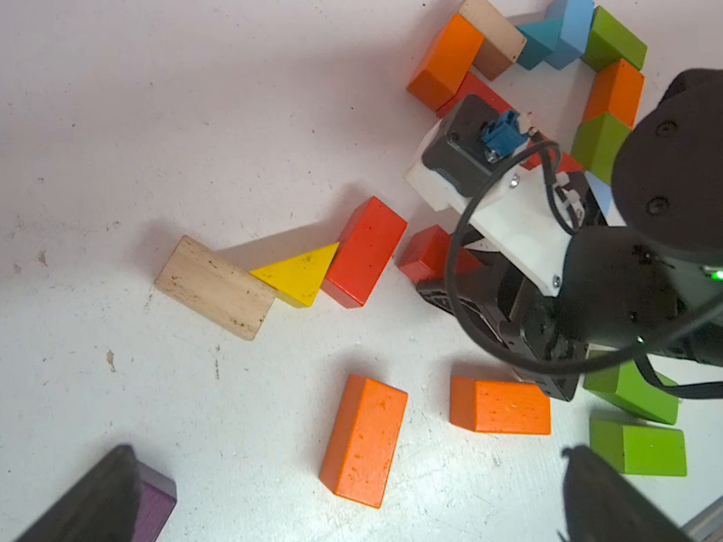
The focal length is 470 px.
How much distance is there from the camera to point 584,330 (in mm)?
234

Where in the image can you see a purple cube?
(152, 509)

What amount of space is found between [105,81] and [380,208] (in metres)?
0.182

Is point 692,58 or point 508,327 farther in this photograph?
point 692,58

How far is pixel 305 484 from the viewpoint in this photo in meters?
0.288

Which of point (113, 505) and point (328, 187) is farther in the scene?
point (328, 187)

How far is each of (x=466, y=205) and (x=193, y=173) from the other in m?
0.166

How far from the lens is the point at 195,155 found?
0.280 m

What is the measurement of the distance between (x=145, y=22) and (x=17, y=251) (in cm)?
14.9

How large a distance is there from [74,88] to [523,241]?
26.2 centimetres

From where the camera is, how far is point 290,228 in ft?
0.979

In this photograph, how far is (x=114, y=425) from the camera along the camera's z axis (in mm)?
252

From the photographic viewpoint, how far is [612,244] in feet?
0.737

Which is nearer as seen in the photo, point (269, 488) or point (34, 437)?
point (34, 437)

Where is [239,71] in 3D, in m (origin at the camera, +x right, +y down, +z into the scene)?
(-0.082, -0.126, 0.295)

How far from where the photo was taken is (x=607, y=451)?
35.7 cm

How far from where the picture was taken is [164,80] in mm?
277

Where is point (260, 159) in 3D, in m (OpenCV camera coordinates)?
(-0.066, -0.069, 0.295)
